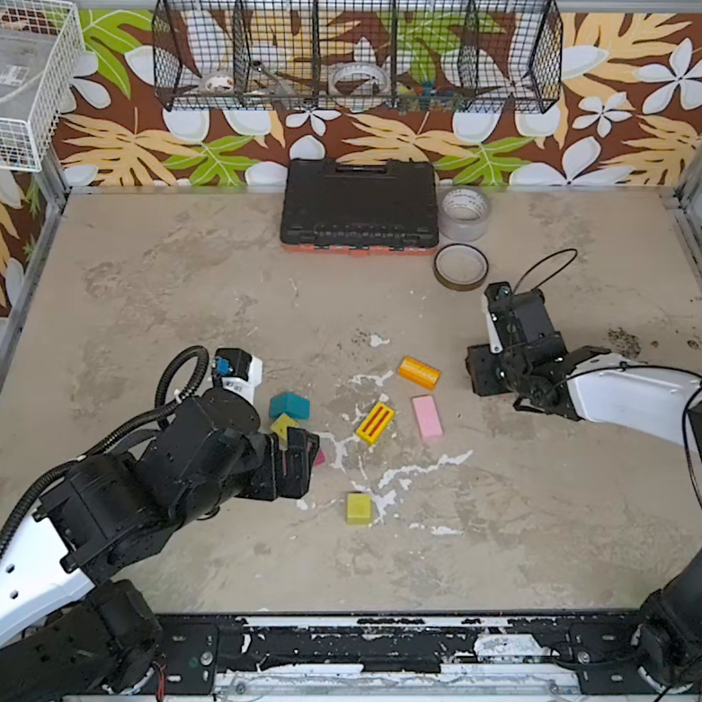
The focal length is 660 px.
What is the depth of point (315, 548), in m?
0.84
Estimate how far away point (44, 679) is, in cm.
57.8
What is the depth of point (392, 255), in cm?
111.1
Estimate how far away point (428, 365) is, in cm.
99.0
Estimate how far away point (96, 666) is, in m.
0.62
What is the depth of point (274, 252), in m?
1.14
